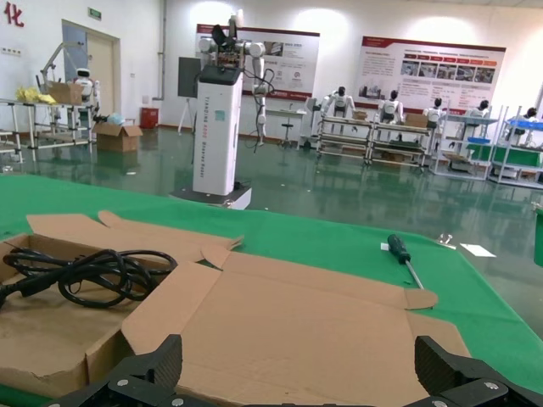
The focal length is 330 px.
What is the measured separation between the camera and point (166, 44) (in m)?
6.93

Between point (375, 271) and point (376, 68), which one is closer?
point (375, 271)

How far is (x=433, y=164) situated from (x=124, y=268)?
6.73m

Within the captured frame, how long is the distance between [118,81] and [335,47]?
14.142ft

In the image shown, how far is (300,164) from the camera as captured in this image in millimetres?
5486

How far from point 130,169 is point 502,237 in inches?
169.11

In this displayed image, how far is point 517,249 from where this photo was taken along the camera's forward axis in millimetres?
3049

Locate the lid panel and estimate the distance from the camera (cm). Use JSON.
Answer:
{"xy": [288, 322], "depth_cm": 35.0}

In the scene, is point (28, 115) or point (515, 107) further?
point (515, 107)

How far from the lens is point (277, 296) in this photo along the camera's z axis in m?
0.39

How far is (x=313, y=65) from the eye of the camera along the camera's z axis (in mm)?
6606

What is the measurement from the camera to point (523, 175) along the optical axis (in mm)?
5759

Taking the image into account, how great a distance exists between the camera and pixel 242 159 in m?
5.34

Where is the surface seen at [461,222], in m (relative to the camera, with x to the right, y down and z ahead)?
(2.072, 0.187, 3.627)

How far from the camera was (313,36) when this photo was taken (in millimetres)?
6484

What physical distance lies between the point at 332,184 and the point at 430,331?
426.2 cm

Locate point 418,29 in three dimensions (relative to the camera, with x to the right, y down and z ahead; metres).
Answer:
(2.756, -3.348, 6.241)

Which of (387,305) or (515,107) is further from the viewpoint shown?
(515,107)
